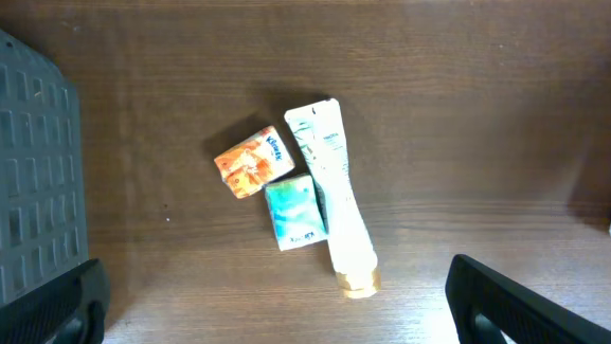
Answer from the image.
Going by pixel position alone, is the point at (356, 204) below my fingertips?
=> no
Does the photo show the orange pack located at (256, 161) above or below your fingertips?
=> above
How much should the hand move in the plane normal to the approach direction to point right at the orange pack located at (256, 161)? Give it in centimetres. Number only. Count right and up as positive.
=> -2.6, -9.8
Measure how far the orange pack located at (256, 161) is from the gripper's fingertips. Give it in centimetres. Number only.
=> 28.0
